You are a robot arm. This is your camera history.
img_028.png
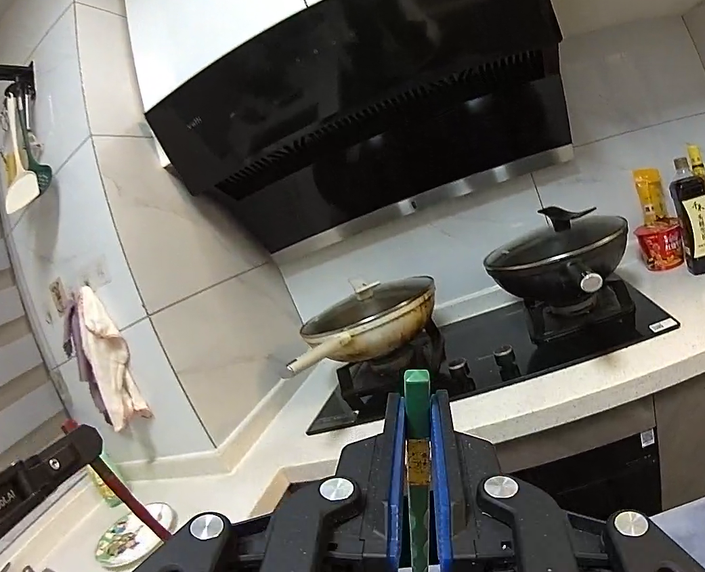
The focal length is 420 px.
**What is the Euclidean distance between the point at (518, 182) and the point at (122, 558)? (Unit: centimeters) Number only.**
125.7

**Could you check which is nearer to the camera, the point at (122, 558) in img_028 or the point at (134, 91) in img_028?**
point at (122, 558) in img_028

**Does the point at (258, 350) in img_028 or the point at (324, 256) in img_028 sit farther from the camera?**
point at (324, 256) in img_028

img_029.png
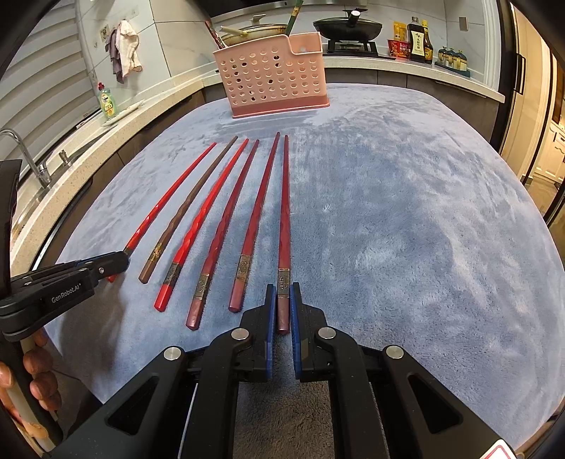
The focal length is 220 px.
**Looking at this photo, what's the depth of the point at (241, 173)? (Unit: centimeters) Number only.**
22.0

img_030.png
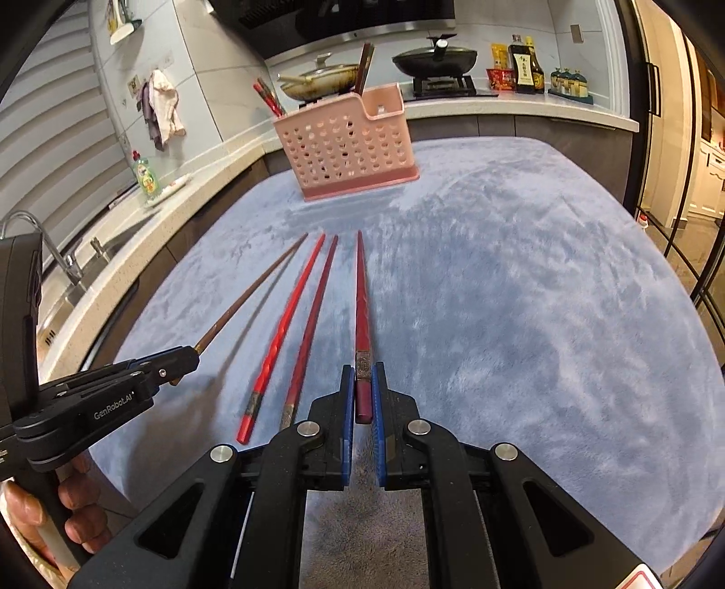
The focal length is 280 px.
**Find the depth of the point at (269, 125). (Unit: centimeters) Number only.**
101.6

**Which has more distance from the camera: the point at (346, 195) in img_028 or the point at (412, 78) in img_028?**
point at (346, 195) in img_028

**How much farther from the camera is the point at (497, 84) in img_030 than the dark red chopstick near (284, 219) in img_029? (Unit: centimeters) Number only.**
63.6

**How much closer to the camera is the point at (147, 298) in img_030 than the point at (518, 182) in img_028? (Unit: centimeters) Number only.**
63.2

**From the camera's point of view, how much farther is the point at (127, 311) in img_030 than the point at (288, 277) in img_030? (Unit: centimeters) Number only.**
7.7

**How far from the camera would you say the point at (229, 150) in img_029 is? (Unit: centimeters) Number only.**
27.1

